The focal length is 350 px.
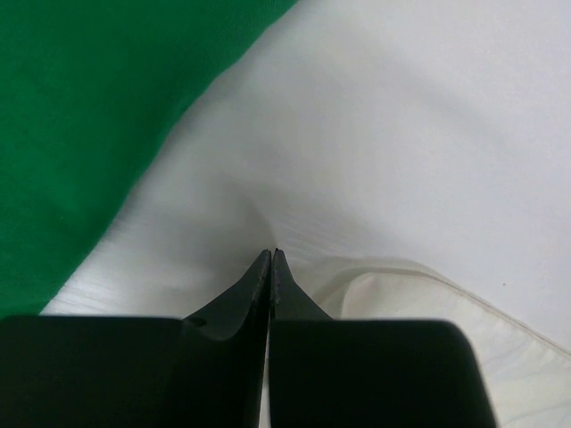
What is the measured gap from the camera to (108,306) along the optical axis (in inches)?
5.42

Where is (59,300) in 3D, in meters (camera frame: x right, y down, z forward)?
(-0.086, 0.031, 0.132)

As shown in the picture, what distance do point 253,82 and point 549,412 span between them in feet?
0.968

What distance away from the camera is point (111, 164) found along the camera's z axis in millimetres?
112

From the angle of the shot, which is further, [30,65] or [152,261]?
[152,261]

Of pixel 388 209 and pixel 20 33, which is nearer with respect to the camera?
pixel 20 33

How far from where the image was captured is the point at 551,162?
182mm

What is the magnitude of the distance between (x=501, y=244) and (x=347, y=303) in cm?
9.3

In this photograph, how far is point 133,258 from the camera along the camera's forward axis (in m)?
0.135

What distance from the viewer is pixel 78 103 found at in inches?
3.99

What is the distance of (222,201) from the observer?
0.139 metres

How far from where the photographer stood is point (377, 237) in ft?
0.538

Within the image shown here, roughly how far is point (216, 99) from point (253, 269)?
63 millimetres

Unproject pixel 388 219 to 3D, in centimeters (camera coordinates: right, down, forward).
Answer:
(4.8, 0.1, 16.3)

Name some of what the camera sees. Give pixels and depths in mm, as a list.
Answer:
- white-cream t-shirt [419,294]: 181 mm

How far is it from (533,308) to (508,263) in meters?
0.042

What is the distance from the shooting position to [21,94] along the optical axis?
0.316 ft
